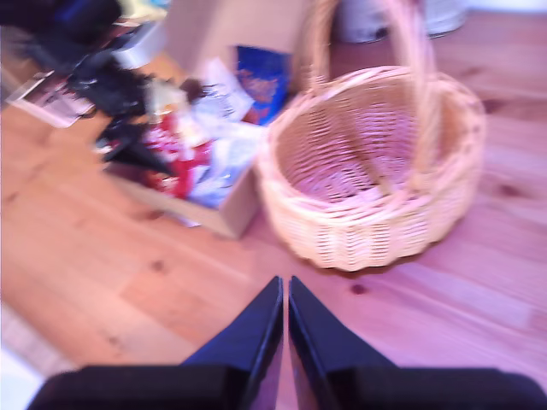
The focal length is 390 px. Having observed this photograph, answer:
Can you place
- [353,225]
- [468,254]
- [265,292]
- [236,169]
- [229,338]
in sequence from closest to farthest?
[229,338], [265,292], [353,225], [468,254], [236,169]

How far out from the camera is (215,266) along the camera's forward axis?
46.5 centimetres

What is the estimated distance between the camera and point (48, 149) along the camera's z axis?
68.9cm

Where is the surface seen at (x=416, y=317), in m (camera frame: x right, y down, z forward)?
(0.133, 0.107, 0.376)

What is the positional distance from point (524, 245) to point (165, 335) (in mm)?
388

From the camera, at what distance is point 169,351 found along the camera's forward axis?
0.419 m

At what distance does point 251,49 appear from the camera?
50.9 cm

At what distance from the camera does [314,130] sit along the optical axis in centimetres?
44.3

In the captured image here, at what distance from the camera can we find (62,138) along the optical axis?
695 mm

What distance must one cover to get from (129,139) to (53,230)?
24.3cm

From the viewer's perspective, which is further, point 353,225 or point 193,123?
point 193,123

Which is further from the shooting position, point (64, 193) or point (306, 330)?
point (64, 193)

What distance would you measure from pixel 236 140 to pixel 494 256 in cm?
32.1

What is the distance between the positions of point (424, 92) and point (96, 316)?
43.3 centimetres

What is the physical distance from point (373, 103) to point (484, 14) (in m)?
0.334

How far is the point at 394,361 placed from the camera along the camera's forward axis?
1.181ft

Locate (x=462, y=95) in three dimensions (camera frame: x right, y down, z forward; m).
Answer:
(0.174, -0.106, 0.369)

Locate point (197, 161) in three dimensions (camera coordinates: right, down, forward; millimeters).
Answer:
(-105, -60, 500)

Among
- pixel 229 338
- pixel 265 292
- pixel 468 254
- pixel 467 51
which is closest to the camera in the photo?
pixel 229 338

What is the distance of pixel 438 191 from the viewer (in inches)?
12.43

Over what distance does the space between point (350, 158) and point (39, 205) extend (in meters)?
0.484

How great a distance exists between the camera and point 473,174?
0.344m

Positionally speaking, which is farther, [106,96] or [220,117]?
[220,117]
